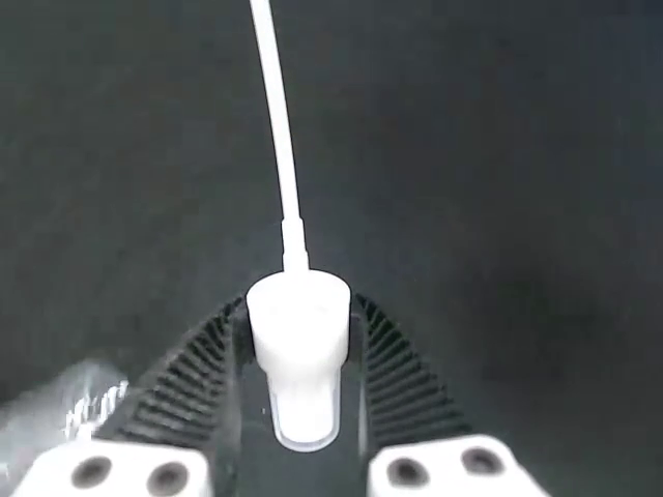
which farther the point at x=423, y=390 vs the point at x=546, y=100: The point at x=546, y=100
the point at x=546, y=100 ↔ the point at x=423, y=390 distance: 14.5cm
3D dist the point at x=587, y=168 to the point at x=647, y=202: 2.7cm
